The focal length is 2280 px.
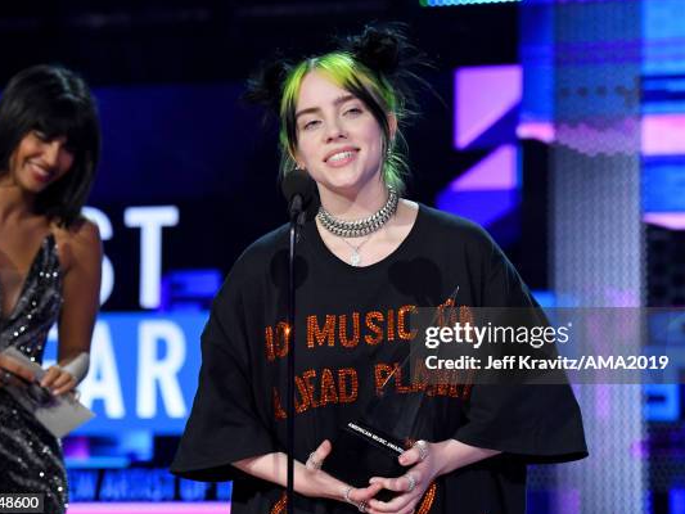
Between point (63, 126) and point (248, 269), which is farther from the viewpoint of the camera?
point (63, 126)

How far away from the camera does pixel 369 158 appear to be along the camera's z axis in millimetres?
4781

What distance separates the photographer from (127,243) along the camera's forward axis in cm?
806

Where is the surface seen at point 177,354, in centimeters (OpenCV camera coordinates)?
(-57, 34, 789)

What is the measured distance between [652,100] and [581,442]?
2914 mm

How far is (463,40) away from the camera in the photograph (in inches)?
299

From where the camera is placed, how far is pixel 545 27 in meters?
7.54

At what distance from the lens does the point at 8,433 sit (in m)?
5.65

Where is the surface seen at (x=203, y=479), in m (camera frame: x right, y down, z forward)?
(-0.29, 0.47, 4.84)

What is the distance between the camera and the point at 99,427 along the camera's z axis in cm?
792

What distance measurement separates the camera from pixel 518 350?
4715 millimetres

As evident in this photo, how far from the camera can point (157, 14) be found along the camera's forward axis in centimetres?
812

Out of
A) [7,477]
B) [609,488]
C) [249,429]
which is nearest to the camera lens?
[249,429]

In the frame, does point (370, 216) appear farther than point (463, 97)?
No

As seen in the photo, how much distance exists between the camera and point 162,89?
813 cm

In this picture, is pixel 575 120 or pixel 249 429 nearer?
pixel 249 429

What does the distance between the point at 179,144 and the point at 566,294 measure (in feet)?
5.31

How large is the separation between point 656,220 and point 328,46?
1.32 m

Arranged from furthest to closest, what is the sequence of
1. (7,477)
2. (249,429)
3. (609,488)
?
1. (609,488)
2. (7,477)
3. (249,429)

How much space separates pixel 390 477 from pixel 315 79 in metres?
0.95

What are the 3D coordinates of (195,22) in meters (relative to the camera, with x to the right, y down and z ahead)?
(-0.52, -0.83, 8.08)

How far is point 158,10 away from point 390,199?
134 inches

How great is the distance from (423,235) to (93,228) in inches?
64.7
